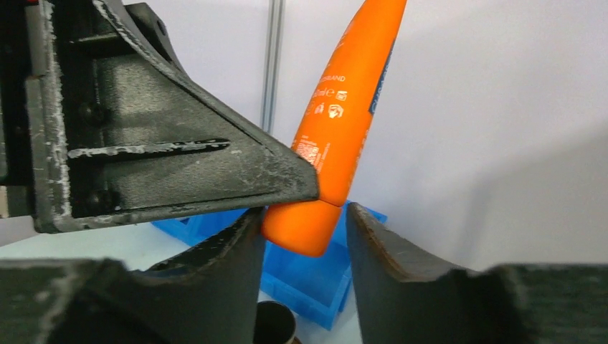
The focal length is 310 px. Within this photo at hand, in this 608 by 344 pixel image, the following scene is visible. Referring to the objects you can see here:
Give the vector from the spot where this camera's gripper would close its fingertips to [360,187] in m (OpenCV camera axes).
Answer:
(0.142, 0.020, 0.666)

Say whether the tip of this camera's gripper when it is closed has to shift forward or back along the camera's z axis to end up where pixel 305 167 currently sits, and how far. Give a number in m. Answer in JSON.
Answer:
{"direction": "back", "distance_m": 0.042}

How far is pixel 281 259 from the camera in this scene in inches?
22.78

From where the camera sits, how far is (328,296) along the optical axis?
1.839 feet

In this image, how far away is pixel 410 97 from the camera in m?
0.662

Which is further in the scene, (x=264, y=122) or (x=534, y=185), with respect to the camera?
(x=264, y=122)

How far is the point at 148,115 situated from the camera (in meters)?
0.105

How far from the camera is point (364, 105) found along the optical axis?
0.393ft

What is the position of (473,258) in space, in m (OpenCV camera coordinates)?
(0.360, 0.183, 0.659)

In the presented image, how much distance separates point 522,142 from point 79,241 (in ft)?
2.787

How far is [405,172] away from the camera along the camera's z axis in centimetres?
71.6

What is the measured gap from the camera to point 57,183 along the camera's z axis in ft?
0.294

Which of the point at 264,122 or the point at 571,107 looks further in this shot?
the point at 264,122

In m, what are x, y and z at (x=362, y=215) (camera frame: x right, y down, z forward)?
(0.022, 0.017, 0.123)

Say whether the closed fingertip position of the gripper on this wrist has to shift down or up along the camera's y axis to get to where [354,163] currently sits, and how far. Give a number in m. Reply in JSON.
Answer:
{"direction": "up", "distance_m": 0.021}

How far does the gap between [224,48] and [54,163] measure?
767 millimetres

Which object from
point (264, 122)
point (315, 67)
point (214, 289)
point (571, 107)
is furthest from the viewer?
point (264, 122)

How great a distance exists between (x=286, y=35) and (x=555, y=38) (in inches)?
23.73

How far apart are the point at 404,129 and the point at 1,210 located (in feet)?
2.247

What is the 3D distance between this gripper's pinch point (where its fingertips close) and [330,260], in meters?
0.526

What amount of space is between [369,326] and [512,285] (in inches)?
2.83

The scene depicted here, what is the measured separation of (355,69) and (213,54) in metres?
0.734

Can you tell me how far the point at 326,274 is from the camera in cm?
60.9

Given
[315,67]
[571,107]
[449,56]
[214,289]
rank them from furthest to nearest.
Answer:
[315,67] > [449,56] > [571,107] > [214,289]

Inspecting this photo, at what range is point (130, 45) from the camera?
0.102 meters

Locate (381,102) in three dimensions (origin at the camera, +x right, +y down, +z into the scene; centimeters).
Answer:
(17.2, -16.3, 71.1)

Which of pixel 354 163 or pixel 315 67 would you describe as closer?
pixel 354 163
